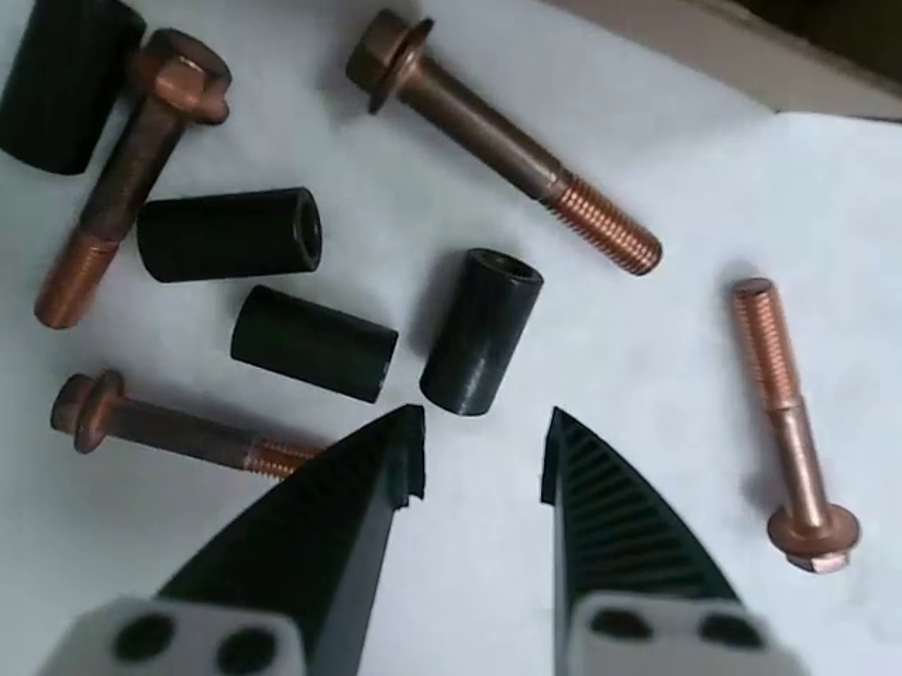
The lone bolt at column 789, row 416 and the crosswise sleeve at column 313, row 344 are 111 mm apart.
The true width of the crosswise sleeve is 18 mm.
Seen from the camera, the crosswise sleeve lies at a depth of 140 mm.
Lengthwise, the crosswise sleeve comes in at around 35 mm.
